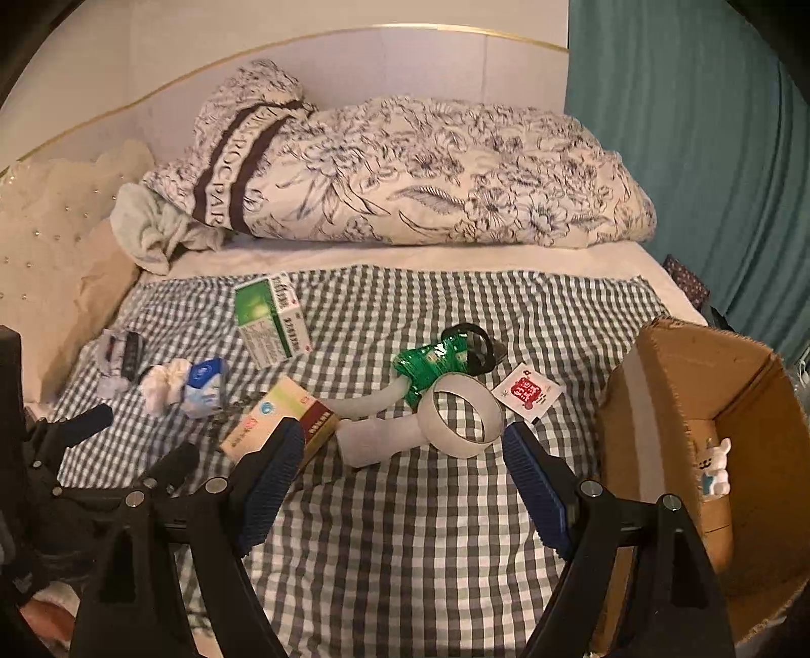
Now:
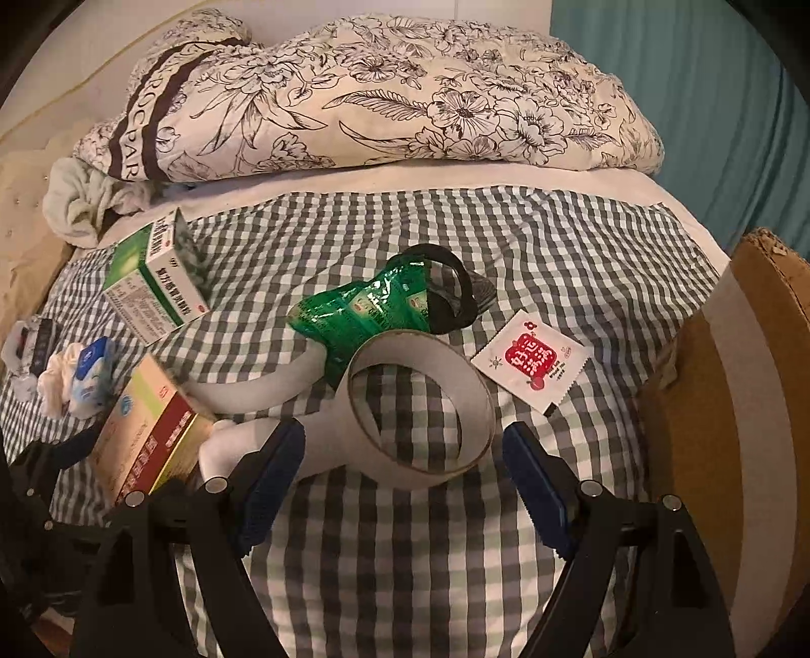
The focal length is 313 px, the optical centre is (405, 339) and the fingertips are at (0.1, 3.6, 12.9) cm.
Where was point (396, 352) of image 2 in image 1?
[450, 385]
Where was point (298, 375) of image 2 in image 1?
[391, 395]
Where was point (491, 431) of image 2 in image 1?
[501, 430]
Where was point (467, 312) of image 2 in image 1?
[489, 363]
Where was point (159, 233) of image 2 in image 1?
[280, 290]
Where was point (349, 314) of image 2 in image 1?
[425, 362]
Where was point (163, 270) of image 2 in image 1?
[289, 319]
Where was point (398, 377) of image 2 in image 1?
[448, 400]
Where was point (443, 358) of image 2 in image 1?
[476, 389]
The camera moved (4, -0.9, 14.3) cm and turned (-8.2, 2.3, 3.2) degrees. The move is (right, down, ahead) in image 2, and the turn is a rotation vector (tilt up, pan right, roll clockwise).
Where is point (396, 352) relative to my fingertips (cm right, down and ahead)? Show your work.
In image 1: (450, 385)
Lens distortion: small
Without the rotation = (450, 385) rotated by (8.2, -2.3, -3.2) degrees = (438, 338)
Shift in x = 438 - 396 = 42 px
Pixels from centre = 438 - 405 = 33 px
Depth = (focal length · move right - pixels from centre · move ahead) / shift = (313 · 4 - 33 · 14.3) / 42 = (1252 - 471.9) / 42 = 780.1 / 42 = 18.6 cm
Right of the camera = (x - centre x) · depth / focal length = (396 - 405) · 18.6 / 313 = -0.5 cm
Down from the camera = (y - centre y) · depth / focal length = (352 - 339) · 18.6 / 313 = 0.8 cm
From the fingertips = (right, down, depth) - fingertips = (-0.5, 0.8, 18.6) - (0.1, 3.6, 12.9) = (-0.6, -2.8, 5.7) cm
Between the fingers? no
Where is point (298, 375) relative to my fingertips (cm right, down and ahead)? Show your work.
In image 1: (391, 395)
Lens distortion: small
Without the rotation = (391, 395) rotated by (8.2, -2.3, -3.2) degrees = (381, 351)
Shift in x = 381 - 298 = 83 px
Pixels from centre = 381 - 405 = -24 px
Depth = (focal length · move right - pixels from centre · move ahead) / shift = (313 · 4 - (-24) · 14.3) / 83 = (1252 - (-343.2)) / 83 = 1595.2 / 83 = 19.2 cm
Right of the camera ≈ -6.8 cm
Down from the camera ≈ 2.3 cm
From the fingertips = (right, down, depth) - fingertips = (-6.8, 2.3, 19.2) - (0.1, 3.6, 12.9) = (-6.9, -1.3, 6.3) cm
Between the fingers? no
